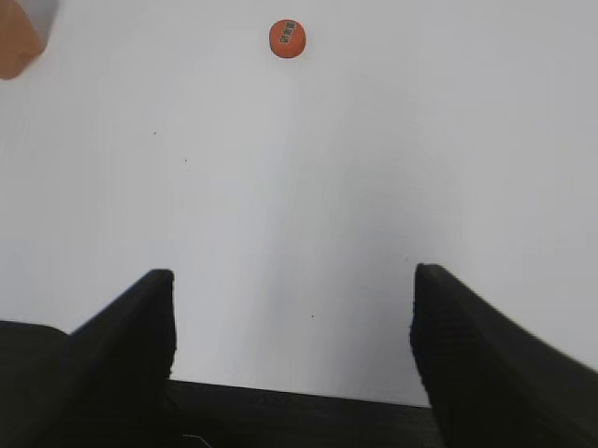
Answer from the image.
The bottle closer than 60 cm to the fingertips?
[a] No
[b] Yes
[b] Yes
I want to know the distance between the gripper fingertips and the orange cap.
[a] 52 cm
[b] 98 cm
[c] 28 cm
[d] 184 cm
[c] 28 cm
